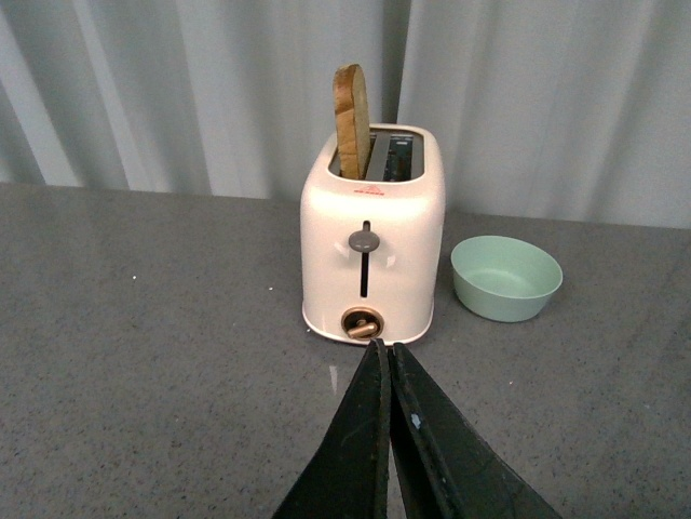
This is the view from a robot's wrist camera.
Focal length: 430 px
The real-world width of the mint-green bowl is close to 11.4 cm.
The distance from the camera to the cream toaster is 35.8 cm.
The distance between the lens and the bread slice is 38.4 cm.
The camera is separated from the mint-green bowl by 52.9 cm.
